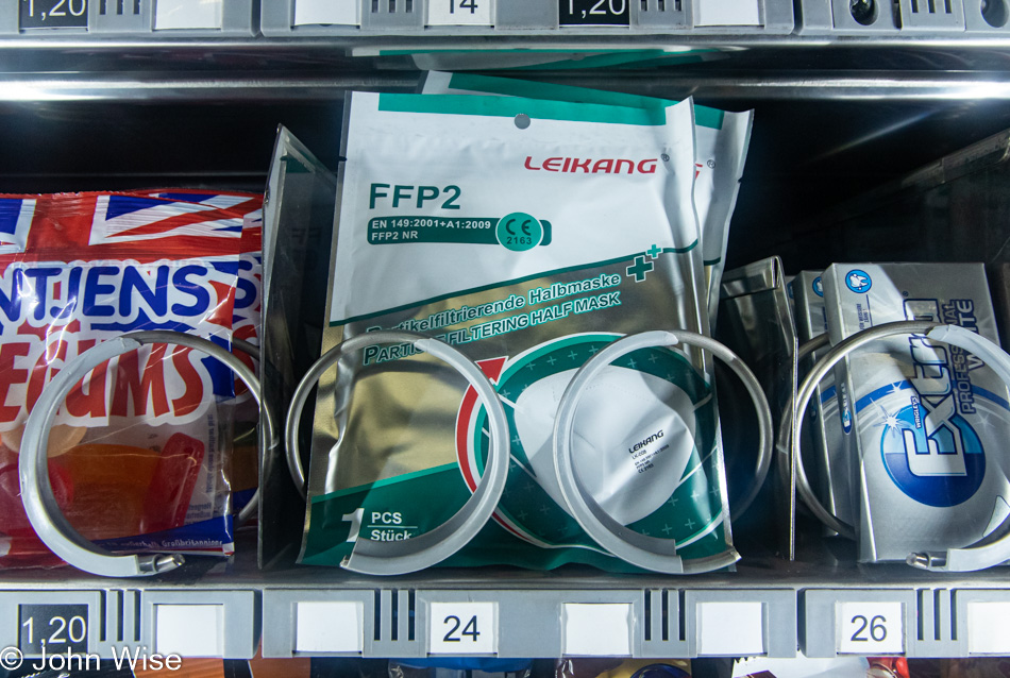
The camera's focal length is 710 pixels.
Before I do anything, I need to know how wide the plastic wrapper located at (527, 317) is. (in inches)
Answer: 5.1 in
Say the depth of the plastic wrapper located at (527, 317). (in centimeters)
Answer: 24.0 cm
